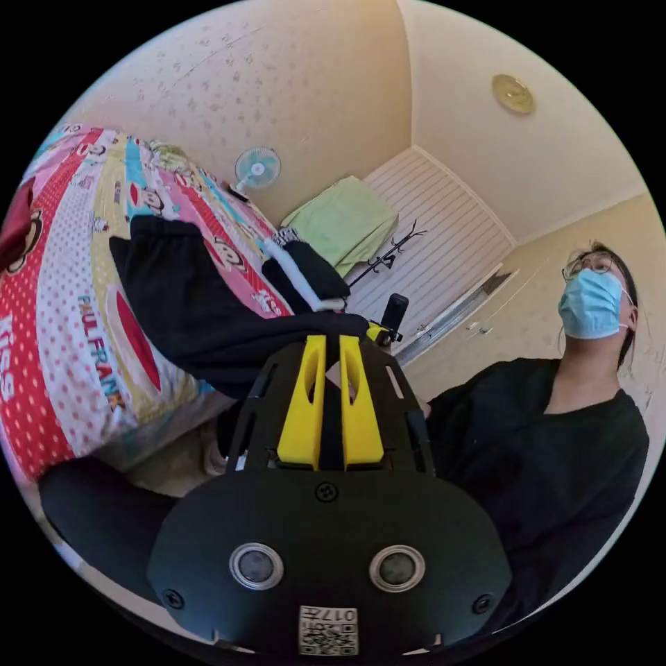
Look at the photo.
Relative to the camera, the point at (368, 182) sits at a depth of 2230mm.
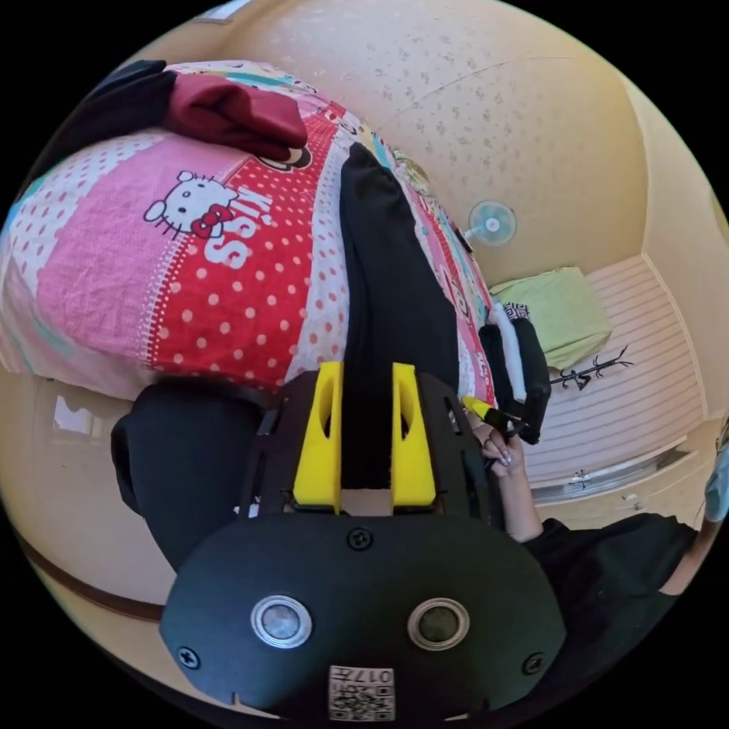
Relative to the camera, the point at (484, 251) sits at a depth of 1783mm.
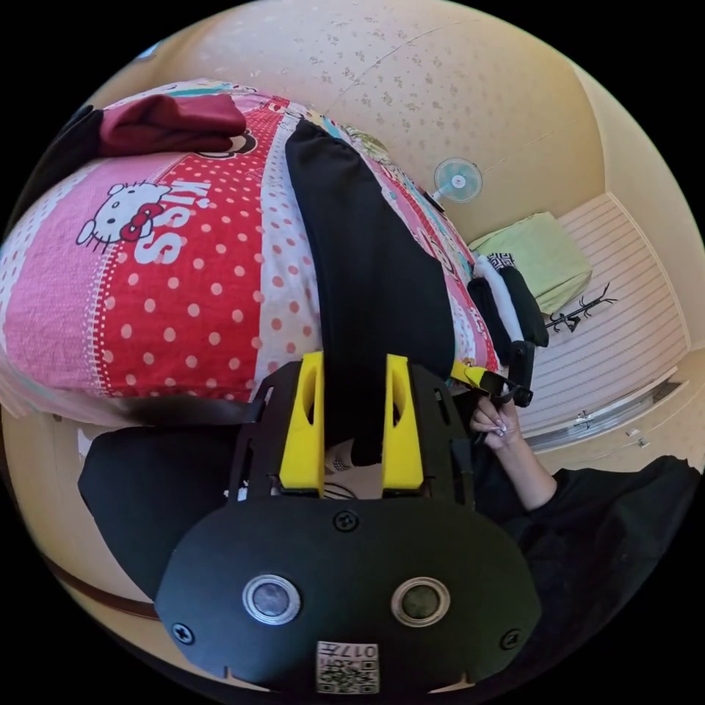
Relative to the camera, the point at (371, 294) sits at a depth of 219mm.
